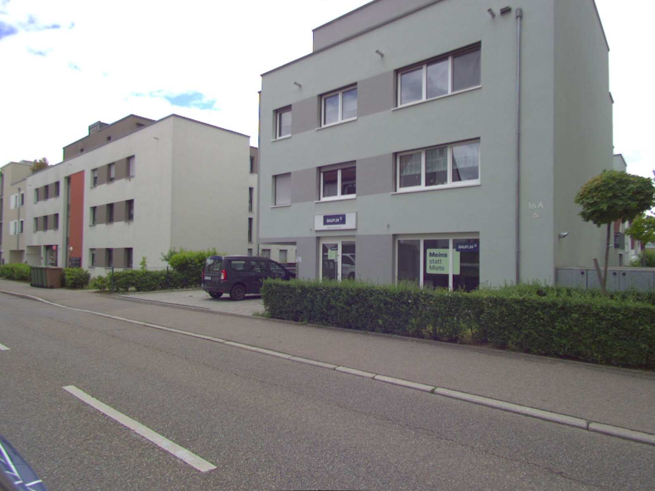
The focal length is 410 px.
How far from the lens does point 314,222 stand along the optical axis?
15.6 meters

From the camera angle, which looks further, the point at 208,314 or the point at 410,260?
the point at 410,260

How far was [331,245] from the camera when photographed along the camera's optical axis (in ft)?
57.0

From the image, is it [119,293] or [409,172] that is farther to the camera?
[119,293]

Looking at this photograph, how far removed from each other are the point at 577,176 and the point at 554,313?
8.56m

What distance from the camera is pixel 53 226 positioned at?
118ft

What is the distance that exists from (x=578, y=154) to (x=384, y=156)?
6.03 metres

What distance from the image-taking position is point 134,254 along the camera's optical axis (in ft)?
84.2

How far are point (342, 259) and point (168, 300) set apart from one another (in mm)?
6551

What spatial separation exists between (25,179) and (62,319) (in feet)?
154

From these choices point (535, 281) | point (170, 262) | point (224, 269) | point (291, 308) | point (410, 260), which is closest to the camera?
point (291, 308)

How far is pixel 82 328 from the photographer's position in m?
9.52

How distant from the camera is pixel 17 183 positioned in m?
46.8

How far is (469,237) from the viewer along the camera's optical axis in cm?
1202

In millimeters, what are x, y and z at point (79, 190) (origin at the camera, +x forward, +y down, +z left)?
(32285, -4226, 19679)

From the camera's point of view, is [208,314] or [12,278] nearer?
[208,314]

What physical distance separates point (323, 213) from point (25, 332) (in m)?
9.72

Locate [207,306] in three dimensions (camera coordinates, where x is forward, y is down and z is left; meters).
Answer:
(13.06, 1.90, 3.84)

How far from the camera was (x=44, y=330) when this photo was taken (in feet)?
29.2

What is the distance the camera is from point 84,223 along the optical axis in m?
31.2

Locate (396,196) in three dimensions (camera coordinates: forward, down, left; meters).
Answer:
(13.38, -1.57, -2.26)

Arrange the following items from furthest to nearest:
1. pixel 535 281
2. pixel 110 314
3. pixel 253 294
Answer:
1. pixel 253 294
2. pixel 110 314
3. pixel 535 281

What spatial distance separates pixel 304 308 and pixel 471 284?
9.60 m
